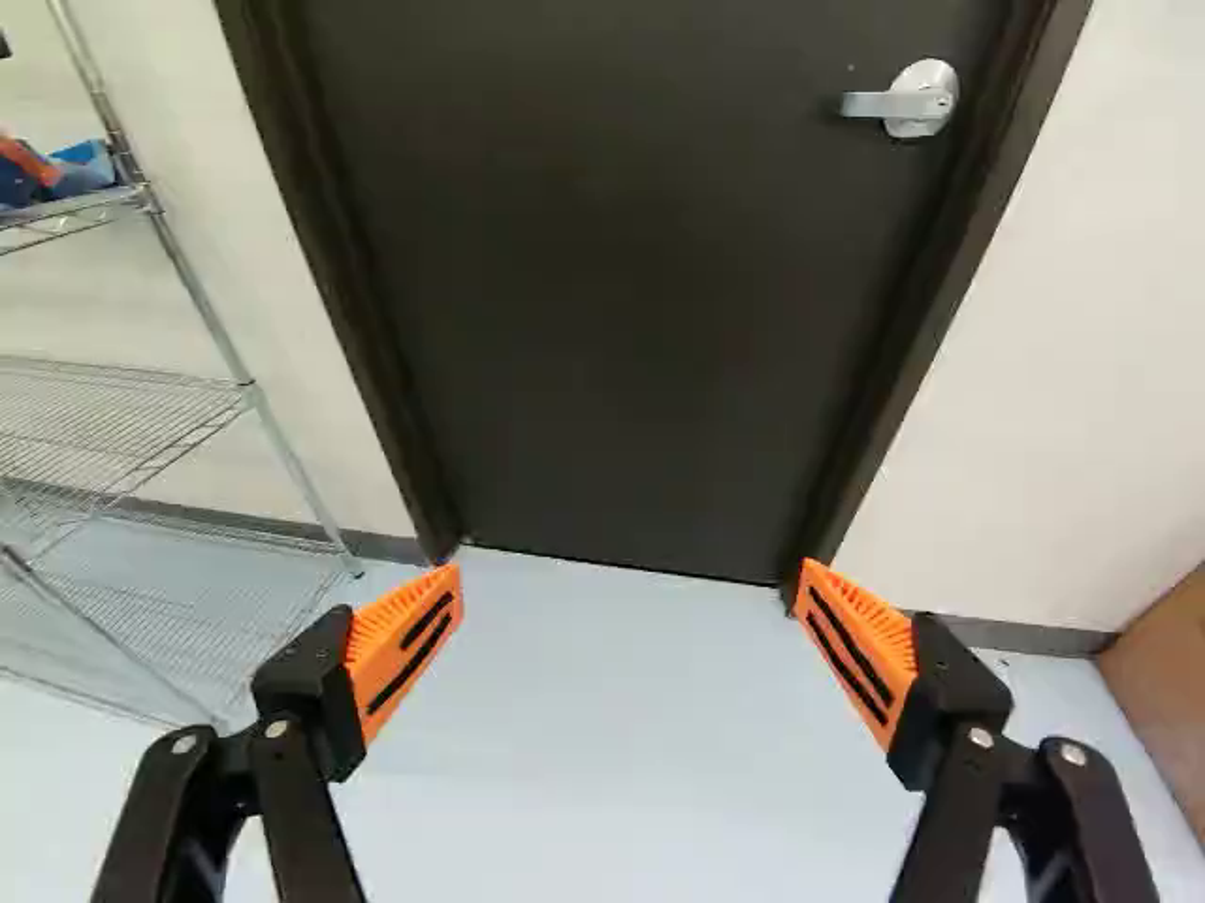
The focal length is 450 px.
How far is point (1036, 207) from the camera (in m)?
0.530
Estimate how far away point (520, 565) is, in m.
1.167
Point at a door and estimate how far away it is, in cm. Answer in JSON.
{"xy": [605, 283], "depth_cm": 73.3}
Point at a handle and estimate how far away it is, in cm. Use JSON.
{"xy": [906, 100], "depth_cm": 53.0}
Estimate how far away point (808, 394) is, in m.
0.804
